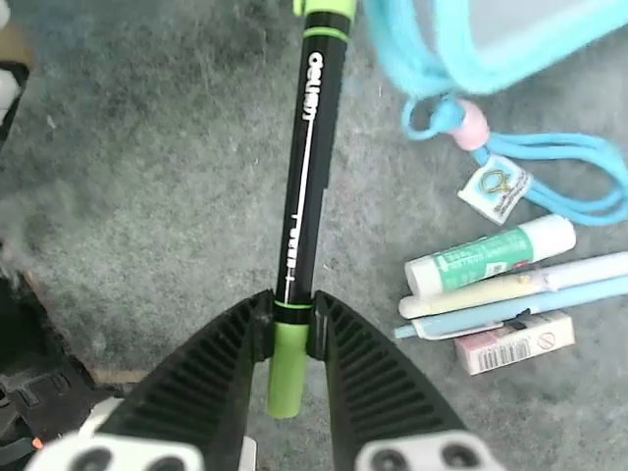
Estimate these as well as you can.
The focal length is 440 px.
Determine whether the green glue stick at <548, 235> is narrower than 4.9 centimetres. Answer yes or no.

Yes

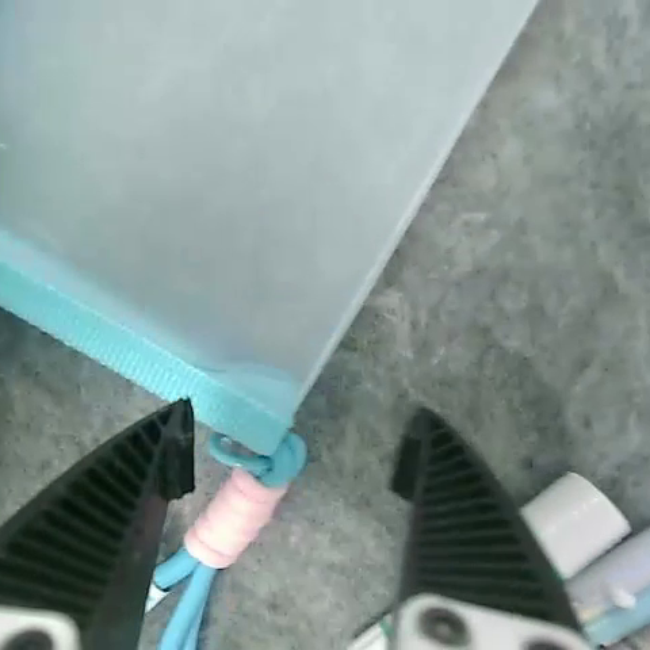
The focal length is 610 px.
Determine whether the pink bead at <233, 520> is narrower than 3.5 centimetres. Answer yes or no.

Yes

